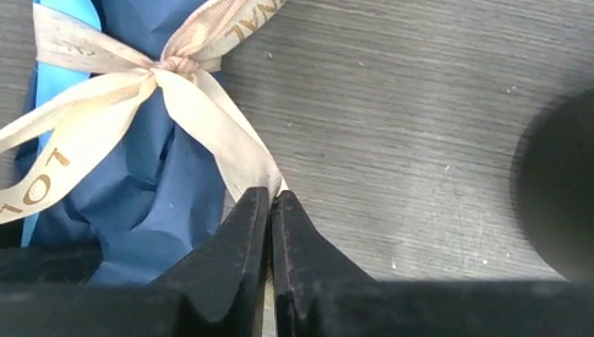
Prompt: How far does point (142, 64) lie from the point of view of this shot? Round it. Write numbers in words.
Response: eighteen centimetres

Prompt: Say the depth of point (91, 261). Round it. Write numbers in words.
Response: twenty-four centimetres

Prompt: I'd like the distance from the camera to point (88, 4). Round it. Write numbers in words.
Response: twenty centimetres

